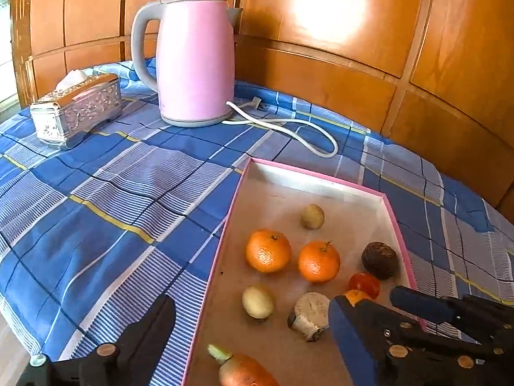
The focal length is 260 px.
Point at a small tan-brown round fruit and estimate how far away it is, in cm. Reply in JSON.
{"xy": [311, 216], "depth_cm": 26.6}
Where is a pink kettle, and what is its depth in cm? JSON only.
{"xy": [194, 83], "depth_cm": 37.0}
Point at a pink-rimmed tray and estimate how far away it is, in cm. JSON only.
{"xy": [272, 194], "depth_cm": 30.8}
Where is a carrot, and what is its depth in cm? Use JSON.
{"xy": [249, 385], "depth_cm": 13.2}
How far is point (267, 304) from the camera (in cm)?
19.0
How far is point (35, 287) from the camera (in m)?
0.18
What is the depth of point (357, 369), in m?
0.07
